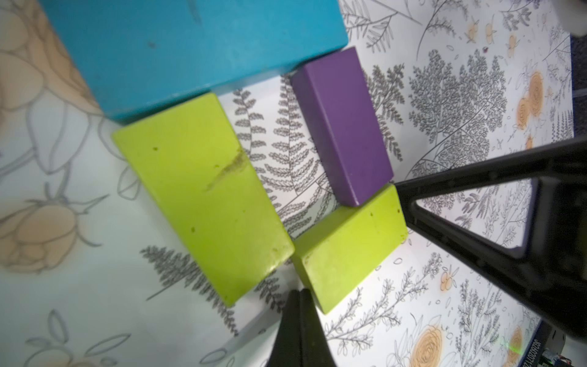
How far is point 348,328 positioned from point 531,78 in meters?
0.30

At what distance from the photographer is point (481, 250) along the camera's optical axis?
0.09 meters

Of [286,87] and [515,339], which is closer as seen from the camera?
[286,87]

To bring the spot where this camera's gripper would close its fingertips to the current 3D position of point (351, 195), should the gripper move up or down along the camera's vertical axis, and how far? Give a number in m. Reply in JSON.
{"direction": "up", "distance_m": 0.045}

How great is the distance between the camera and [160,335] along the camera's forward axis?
7.3 centimetres

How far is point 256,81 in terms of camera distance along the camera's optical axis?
0.08 metres

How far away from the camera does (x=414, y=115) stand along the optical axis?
132mm

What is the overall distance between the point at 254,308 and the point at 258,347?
17mm

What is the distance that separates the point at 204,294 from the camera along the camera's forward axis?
0.08 metres

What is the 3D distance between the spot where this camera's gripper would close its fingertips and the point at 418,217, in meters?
0.07

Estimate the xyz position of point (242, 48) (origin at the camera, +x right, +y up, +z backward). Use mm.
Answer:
(-17, 41, -67)

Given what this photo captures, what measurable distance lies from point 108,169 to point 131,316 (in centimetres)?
4.6

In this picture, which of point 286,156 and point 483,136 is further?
point 483,136

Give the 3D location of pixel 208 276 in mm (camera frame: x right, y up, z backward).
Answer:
(-28, -28, -65)

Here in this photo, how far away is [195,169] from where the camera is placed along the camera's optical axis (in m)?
0.06

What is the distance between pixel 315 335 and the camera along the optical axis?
68 millimetres

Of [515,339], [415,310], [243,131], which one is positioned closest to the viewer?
[243,131]

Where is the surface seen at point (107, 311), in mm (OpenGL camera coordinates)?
(-60, -39, -66)

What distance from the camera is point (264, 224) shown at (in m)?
0.07

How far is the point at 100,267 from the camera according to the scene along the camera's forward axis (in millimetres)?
65

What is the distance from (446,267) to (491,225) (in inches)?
3.02

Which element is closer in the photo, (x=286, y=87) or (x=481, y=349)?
(x=286, y=87)

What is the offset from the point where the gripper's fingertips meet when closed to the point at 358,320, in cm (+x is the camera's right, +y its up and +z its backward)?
(3.6, -2.3, -2.3)

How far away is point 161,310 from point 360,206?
0.09 meters

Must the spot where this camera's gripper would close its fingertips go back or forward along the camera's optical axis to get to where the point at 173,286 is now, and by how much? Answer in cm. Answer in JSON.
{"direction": "back", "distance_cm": 2.1}

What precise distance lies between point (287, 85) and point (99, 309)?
0.327 feet

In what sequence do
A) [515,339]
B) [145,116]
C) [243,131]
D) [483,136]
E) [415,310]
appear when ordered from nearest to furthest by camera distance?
[145,116] → [243,131] → [415,310] → [483,136] → [515,339]
